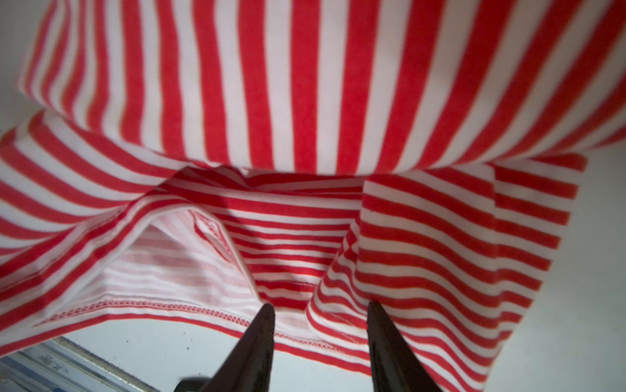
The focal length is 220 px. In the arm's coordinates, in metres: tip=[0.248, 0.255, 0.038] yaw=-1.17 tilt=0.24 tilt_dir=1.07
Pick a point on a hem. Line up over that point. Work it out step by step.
Hem: pixel (202, 309)
Where the gripper would land: (320, 295)
Gap right in the picture: about -0.079 m
Gap up in the picture: about -0.033 m
Picture right, in the arm's axes = (cos(yaw), sin(yaw)) = (cos(-1.17), sin(-1.17)) = (0.390, -0.921)
Picture up, in the arm's axes = (-sin(yaw), cos(yaw)) = (0.921, 0.390)
Move = gap right * picture right + gap up * picture up = -0.079 * (0.390, -0.921) + (-0.033) * (0.921, 0.390) = (-0.061, 0.060) m
New position = tip + move = (0.248, 0.255) + (-0.061, 0.060) = (0.187, 0.315) m
Distance to move = sqrt((-0.061)^2 + 0.060^2) = 0.086 m
Lined up before moving (within 0.02 m)? 0.086 >= 0.02, so no
